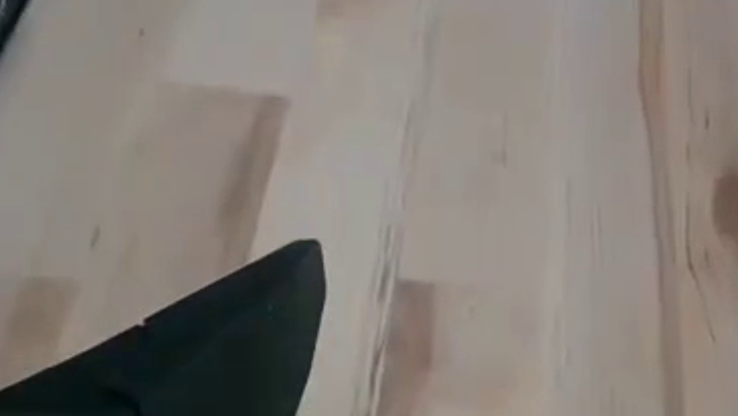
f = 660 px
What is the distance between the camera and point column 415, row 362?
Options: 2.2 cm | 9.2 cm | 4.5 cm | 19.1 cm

19.1 cm

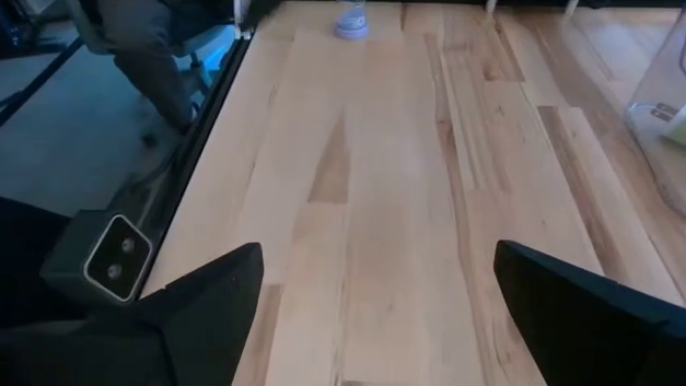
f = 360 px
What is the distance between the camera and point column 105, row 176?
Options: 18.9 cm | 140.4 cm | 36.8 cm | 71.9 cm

140.4 cm

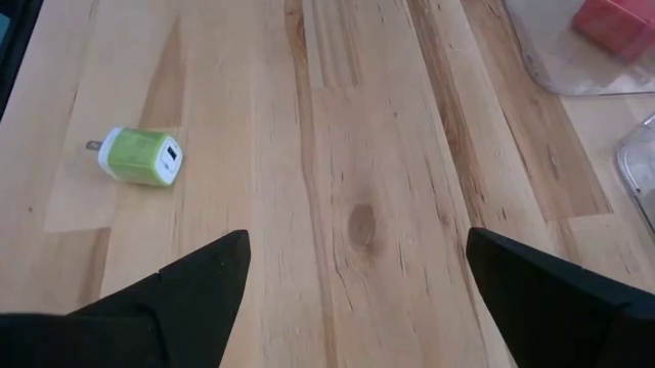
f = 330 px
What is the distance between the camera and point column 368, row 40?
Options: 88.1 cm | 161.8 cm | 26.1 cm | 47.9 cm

26.1 cm

